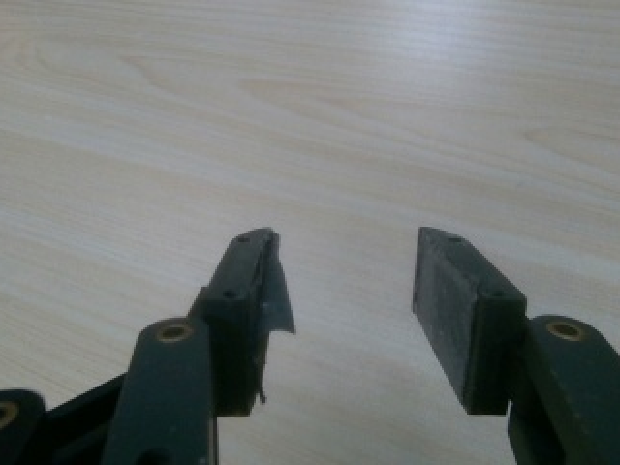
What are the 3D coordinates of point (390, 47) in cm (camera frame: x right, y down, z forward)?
(4.4, -10.0, 22.8)

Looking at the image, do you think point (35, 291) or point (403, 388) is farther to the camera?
point (35, 291)

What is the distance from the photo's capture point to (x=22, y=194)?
22.4 centimetres

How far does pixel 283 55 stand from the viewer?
0.785 feet

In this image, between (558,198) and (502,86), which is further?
(502,86)

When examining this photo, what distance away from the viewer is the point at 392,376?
0.15 meters

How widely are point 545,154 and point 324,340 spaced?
0.12 meters

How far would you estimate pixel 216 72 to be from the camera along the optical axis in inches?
9.53

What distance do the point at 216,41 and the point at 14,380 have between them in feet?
0.68

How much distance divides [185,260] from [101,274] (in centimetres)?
4.1

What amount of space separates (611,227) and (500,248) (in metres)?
0.04

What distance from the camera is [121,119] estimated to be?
0.779 feet

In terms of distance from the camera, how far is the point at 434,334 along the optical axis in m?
0.09

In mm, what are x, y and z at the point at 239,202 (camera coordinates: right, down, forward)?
(-33, -14, 198)

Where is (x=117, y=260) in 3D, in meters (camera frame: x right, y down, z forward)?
(-0.090, 0.013, 0.195)

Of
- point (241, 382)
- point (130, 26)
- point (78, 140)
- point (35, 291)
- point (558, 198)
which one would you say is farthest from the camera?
point (130, 26)

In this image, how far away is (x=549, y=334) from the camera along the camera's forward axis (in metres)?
0.07

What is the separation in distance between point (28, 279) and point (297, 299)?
0.432ft

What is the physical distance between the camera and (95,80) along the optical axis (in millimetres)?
257

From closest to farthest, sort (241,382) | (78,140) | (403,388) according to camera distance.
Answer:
(241,382) → (403,388) → (78,140)

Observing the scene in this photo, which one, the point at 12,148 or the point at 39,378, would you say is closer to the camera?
the point at 39,378

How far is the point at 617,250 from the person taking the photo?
16.0 cm

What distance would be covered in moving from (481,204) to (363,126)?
67 millimetres
